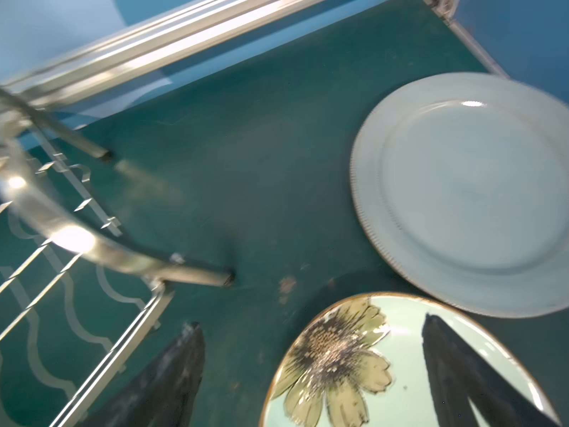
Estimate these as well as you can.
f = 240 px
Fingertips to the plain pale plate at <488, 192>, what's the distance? The gap is 8.8 inches.
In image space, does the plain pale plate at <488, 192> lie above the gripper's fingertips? Yes.
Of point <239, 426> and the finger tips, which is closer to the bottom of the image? Point <239, 426> is closer to the bottom edge than the finger tips.
